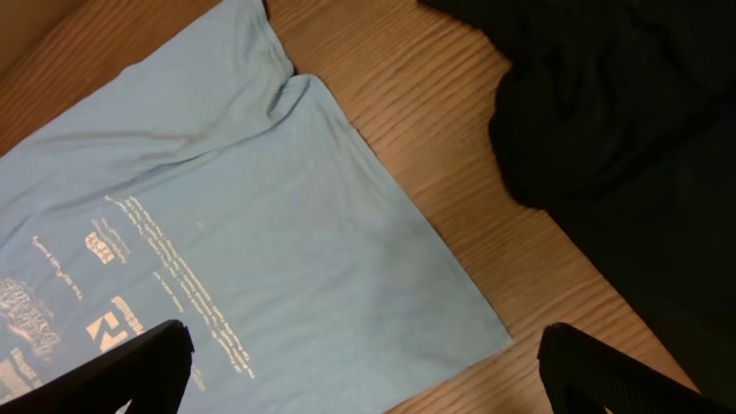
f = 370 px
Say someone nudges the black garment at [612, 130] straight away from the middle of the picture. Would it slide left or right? Right
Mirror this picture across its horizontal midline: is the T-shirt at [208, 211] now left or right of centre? Left
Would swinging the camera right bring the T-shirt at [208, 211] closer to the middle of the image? No
